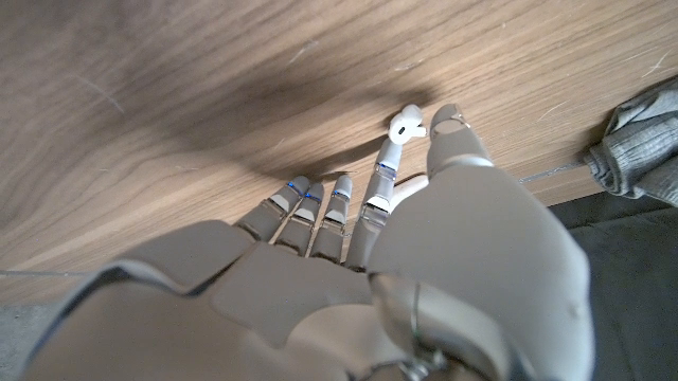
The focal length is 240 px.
distance camera the surface at (185,148)
Measure in centimetres.
Answer:
13.1
Estimate depth: the surface at (332,108). Measure in centimetres.
Answer:
12.2
I'd like to know the distance between the surface at (332,108) and the surface at (546,151). Measure in centimetres.
Answer:
18.5
What's the front-to-back distance from the surface at (287,90) to the surface at (546,151), relative to the camera in centimetres?
Answer:
8.1
In this photo, does the surface at (520,91) lie less than 30 cm from the point the shot was taken from? Write 1 for yes and 0 for no.
Answer:
1
how far away is the surface at (521,56) from the camera in this shot
Measure in centimetres.
Answer:
11.4
